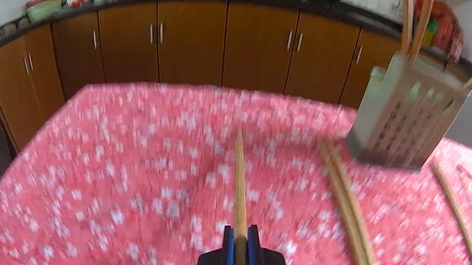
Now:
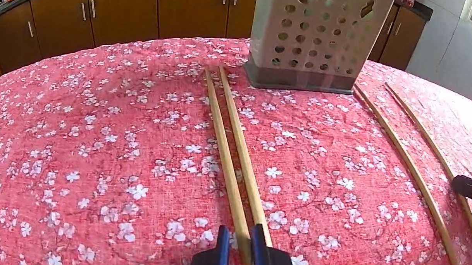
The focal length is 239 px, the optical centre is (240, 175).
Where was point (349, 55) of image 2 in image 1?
[427, 142]
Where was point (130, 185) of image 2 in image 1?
[281, 241]
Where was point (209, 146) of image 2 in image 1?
[335, 214]
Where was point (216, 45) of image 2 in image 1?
[317, 112]
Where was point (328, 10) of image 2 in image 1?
[422, 108]
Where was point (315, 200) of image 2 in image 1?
[403, 260]
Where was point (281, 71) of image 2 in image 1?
[379, 152]
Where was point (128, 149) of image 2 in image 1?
[273, 209]
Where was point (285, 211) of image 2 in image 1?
out of view
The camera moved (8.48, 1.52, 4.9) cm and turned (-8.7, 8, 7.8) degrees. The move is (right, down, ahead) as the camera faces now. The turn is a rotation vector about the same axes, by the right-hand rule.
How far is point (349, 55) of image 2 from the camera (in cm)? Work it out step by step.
Same point in image 1: (427, 142)
Lens distortion: too large to triangulate
Estimated depth ≈ 21.5 cm
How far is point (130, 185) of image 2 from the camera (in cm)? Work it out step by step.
Same point in image 1: (281, 241)
Lens distortion: too large to triangulate
Estimated depth ≈ 14.6 cm
